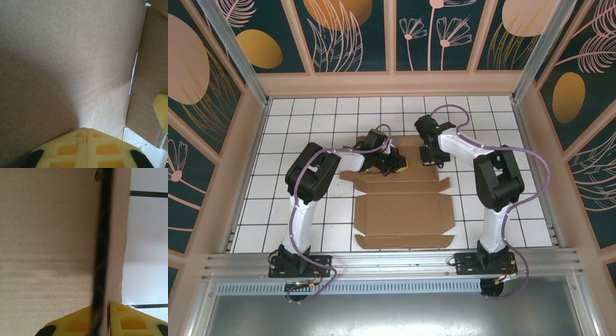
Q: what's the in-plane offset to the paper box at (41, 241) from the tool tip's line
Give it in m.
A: Go 0.051 m to the left and 0.033 m up.
